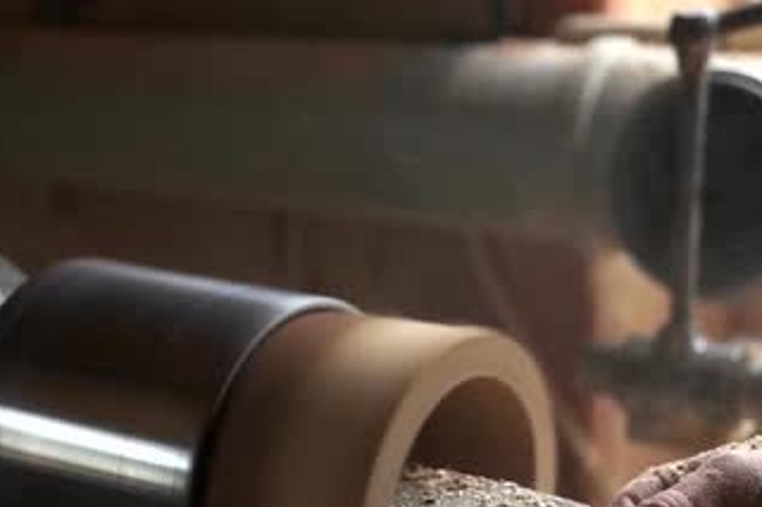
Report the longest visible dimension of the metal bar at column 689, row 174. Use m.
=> 0.176
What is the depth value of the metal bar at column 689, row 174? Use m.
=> 1.256
